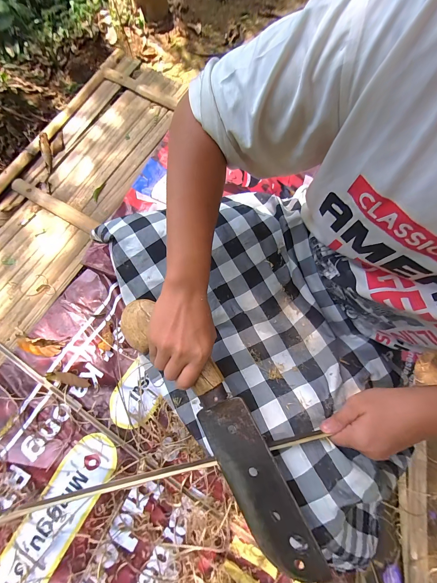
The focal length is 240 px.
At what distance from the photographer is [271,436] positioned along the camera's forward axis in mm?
338

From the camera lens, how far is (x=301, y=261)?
1.392 ft

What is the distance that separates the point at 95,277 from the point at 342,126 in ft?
1.921

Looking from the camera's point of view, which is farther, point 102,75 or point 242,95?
point 102,75

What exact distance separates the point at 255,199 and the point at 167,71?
1498mm

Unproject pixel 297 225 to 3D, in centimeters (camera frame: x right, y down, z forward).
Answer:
(13.5, -11.4, 42.0)

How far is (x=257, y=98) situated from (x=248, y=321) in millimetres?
304

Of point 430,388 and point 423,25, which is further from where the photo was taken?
point 430,388

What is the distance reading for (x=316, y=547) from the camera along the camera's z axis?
0.288 metres

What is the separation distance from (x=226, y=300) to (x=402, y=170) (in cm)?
28.0

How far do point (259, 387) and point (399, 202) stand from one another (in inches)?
11.36

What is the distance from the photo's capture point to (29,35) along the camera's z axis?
4.807 feet

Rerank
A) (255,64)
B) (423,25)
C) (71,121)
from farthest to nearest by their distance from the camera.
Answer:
(71,121) → (255,64) → (423,25)

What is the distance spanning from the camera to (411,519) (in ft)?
2.954

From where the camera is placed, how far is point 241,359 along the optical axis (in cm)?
39.9

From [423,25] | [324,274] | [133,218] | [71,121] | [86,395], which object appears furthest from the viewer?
[71,121]

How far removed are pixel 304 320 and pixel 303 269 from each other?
0.086m

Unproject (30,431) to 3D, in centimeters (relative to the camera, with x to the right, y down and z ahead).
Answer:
(-39.8, 29.5, 50.9)

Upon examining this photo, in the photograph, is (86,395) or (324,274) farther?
(86,395)

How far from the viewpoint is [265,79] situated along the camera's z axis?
0.675ft

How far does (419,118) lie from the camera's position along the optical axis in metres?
0.163

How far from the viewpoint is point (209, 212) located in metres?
0.291

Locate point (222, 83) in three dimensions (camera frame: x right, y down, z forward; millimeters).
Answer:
(4, -206, 233)
